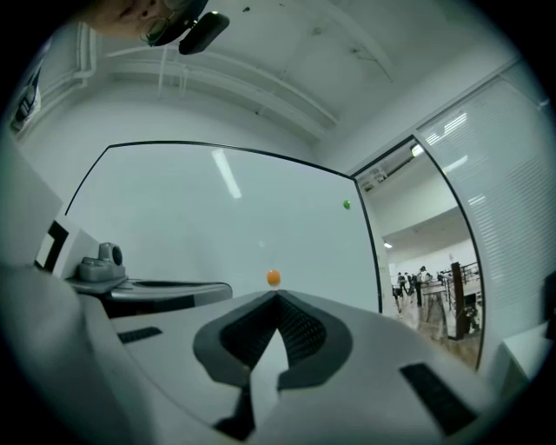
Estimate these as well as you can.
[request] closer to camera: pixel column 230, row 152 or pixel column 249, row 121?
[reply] Pixel column 230, row 152.
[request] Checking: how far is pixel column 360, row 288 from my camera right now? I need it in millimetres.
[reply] Around 325 mm.
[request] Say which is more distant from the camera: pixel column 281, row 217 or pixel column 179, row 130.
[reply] Pixel column 179, row 130.
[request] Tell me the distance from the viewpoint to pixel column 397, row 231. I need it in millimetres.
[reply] Around 2010 mm.
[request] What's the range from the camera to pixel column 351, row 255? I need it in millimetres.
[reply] Around 359 mm.
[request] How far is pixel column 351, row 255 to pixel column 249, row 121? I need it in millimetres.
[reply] Around 1844 mm.
